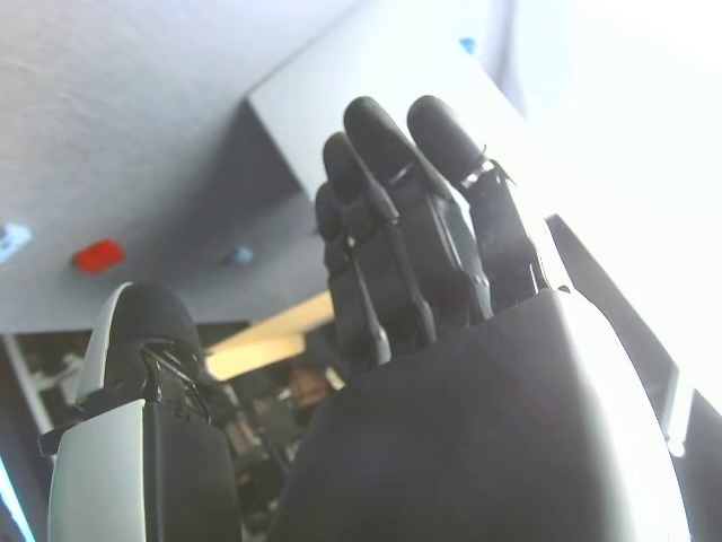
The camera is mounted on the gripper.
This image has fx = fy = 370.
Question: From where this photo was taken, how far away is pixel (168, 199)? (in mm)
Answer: 332 mm

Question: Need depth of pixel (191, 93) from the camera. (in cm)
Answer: 25.3 cm

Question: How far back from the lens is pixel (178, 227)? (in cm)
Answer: 37.6 cm

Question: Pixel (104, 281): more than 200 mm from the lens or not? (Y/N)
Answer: Y

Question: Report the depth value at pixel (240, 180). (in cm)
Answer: 36.6 cm

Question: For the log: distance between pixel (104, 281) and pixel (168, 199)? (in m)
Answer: 0.132 m

